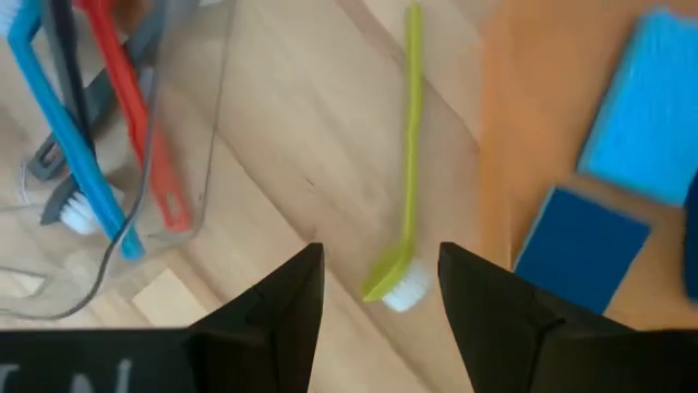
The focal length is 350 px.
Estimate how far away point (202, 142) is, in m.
0.255
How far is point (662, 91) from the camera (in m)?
0.213
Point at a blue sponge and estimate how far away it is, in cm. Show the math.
Position in the image: (585, 243)
Edges: (535, 227), (625, 273)
Size in pixels = √((625 - 535)² + (273 - 227)²) = 101 px
Real size ≈ 6.2 cm
Depth = focal length · real size / size in pixels = 350 · 6.2 / 101 = 21.5 cm
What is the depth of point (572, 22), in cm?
23.3
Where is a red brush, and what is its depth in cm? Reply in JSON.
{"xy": [166, 187], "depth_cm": 24.6}
